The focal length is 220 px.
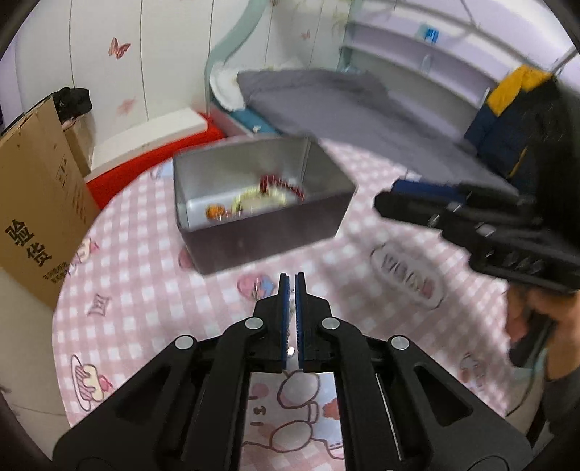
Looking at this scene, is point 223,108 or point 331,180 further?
point 223,108

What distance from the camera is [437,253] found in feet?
0.76

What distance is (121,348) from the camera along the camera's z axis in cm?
12.3

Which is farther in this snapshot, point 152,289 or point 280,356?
point 152,289

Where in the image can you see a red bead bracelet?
[286, 183]

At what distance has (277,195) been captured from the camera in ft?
0.80

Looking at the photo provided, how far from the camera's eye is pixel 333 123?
863 mm

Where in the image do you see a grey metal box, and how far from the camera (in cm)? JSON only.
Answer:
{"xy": [276, 232], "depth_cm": 17.5}

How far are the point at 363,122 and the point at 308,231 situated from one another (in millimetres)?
903

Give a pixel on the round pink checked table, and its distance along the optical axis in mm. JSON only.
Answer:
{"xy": [145, 290], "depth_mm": 161}

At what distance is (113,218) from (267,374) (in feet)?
0.76

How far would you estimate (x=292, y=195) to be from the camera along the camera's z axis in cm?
25.6

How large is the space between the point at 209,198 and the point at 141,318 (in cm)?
14.5

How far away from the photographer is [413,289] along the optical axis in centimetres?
19.7

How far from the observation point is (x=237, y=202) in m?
0.23

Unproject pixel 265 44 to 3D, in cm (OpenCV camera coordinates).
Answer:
(-17.1, -113.9, 109.0)

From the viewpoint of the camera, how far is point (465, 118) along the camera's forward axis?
3.291ft

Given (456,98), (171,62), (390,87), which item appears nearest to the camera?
(171,62)

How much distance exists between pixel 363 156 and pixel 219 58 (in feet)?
3.88

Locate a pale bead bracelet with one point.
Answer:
(254, 199)

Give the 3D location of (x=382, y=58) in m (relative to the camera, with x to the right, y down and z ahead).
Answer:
(0.666, -1.219, 1.224)
